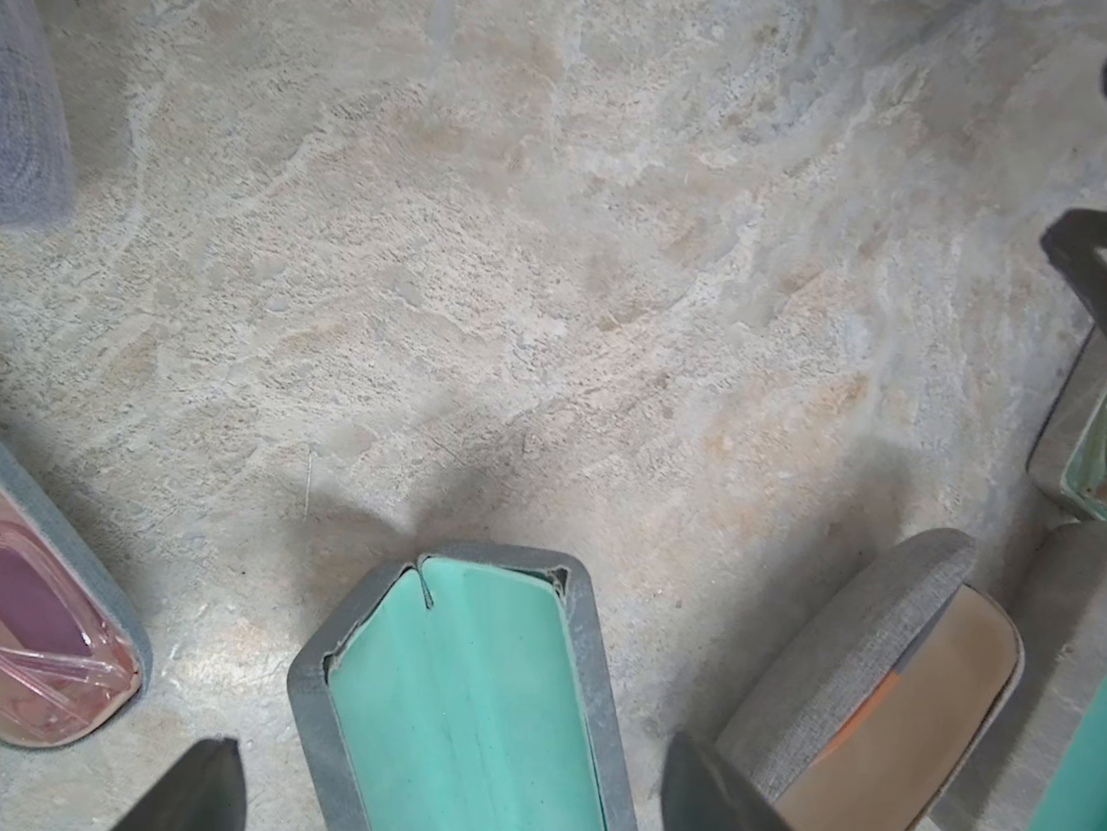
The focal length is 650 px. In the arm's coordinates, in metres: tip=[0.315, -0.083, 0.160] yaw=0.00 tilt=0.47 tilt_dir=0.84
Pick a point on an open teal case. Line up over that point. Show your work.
Open teal case: at (480, 801)
Spot straight below the gripper: (327, 486)
Gap right in the picture ≈ 0.056 m
Gap up in the picture ≈ -0.123 m
Picture right, in the arm's axes = (cos(yaw), sin(yaw)) = (cos(0.00), sin(0.00)) = (1.000, 0.000)
Picture up, in the arm's axes = (-sin(yaw), cos(yaw)) = (0.000, 1.000)
Move = gap right × picture right + gap up × picture up = 0.056 × (1.000, 0.000) + (-0.123) × (0.000, 1.000) = (0.056, -0.123) m
Target = tip + move = (0.315, -0.083) + (0.056, -0.123) = (0.371, -0.206) m
Distance to move = √(0.056² + (-0.123)²) = 0.135 m
Lined up already (within 0.02 m)? 0.135 ≥ 0.02, so no
